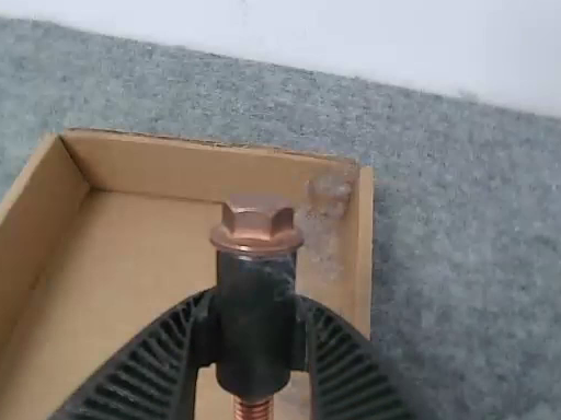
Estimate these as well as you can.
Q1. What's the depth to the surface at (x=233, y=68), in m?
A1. That's 0.388m.

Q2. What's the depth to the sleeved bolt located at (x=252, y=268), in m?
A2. That's 0.110m.

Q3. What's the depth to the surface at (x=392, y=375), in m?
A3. That's 0.094m.

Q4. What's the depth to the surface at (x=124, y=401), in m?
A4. That's 0.087m.

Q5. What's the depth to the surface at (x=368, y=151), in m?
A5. That's 0.335m.

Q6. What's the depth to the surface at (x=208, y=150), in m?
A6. That's 0.264m.

